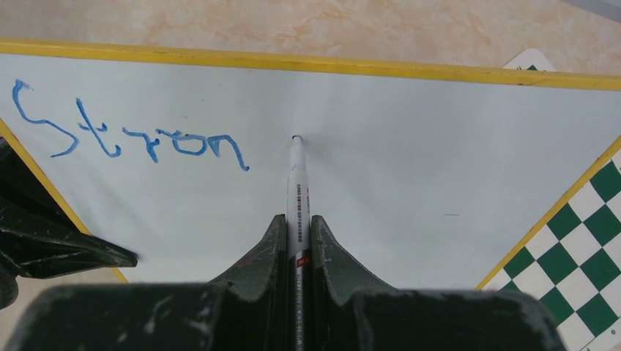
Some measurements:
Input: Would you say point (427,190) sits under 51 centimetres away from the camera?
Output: Yes.
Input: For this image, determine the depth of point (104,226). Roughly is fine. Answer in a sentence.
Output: The scene depth at point (104,226) is 24 centimetres.
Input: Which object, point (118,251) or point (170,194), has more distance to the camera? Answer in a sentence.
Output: Ranking point (118,251) and point (170,194) by depth, the farther comes out as point (118,251).
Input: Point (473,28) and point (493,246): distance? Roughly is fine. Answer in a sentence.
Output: A string stretched from point (473,28) to point (493,246) would measure 28 centimetres.
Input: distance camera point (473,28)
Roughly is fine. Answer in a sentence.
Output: Point (473,28) appears at a camera distance of 39 centimetres.
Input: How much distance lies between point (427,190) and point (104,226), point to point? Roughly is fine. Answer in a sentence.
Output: The distance separating point (427,190) and point (104,226) is roughly 24 centimetres.
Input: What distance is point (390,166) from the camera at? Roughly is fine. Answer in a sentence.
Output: Measured from the camera, point (390,166) is 19 centimetres away.
